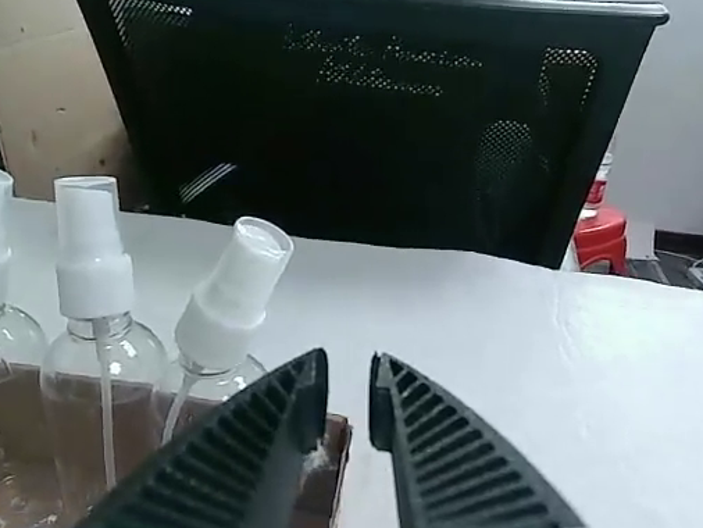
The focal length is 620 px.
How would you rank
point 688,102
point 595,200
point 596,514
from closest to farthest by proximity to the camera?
1. point 596,514
2. point 595,200
3. point 688,102

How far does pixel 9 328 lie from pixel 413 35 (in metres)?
0.333

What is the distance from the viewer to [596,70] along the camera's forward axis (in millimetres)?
457

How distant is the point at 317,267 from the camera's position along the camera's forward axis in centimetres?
45.7

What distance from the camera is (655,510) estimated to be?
0.282 metres

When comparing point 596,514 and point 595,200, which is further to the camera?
point 595,200

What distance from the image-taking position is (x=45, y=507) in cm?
25.0

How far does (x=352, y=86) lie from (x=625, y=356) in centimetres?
28.6

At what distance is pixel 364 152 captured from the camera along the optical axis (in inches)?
21.45

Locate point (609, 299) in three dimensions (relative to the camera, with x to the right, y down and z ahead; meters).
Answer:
(0.184, 0.025, 0.443)

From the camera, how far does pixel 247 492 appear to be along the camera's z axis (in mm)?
94

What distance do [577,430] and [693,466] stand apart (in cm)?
5.7

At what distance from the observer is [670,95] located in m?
1.900

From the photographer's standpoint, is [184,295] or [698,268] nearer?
[184,295]

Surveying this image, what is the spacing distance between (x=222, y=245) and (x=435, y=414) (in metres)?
0.379

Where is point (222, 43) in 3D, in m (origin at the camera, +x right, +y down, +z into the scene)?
(-0.101, -0.174, 0.502)

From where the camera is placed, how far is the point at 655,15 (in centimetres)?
40.6

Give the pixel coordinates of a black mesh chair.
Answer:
[366,95]
